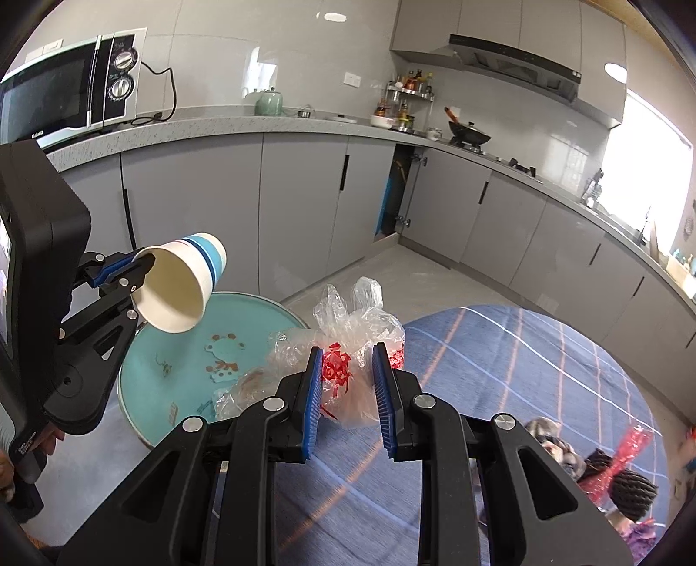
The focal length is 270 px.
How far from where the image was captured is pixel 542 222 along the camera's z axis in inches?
49.20

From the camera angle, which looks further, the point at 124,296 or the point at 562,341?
the point at 562,341

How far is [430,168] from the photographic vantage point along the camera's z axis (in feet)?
5.11

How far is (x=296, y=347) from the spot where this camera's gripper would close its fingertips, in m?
0.03

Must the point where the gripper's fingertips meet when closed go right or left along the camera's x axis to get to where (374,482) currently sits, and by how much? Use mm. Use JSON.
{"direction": "right", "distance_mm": 20}

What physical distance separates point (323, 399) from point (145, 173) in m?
0.60

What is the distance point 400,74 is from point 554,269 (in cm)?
195.0

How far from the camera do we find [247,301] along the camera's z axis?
0.32 meters

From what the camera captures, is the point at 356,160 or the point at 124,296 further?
the point at 356,160

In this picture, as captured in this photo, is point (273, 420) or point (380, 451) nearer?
point (273, 420)

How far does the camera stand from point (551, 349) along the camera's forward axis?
30.2 centimetres

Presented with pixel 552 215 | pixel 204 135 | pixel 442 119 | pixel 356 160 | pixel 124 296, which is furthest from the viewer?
pixel 442 119

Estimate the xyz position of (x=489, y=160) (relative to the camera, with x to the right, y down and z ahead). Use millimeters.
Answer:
(862, -743, 1305)

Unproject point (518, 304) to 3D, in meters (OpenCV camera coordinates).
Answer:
(1.177, 0.128, 1.540)

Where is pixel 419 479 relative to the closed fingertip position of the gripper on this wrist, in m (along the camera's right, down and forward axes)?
(0.055, 0.108, 0.028)

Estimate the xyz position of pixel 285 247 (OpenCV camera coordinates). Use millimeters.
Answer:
(-216, -138, 964)

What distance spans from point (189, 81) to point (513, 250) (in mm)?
1954

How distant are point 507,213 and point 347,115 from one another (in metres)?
1.24

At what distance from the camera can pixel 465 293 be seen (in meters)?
1.55

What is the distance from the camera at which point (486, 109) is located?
1548mm

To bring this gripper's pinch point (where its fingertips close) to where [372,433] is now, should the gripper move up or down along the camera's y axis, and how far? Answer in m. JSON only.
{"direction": "down", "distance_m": 0.077}

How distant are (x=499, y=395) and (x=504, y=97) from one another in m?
2.24

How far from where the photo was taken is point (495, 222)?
4.740 feet

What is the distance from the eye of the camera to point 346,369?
0.402 feet

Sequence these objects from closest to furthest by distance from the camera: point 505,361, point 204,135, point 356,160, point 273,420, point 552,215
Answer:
1. point 273,420
2. point 505,361
3. point 204,135
4. point 356,160
5. point 552,215

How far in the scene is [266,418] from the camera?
69 mm

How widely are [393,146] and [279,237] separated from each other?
0.76 meters
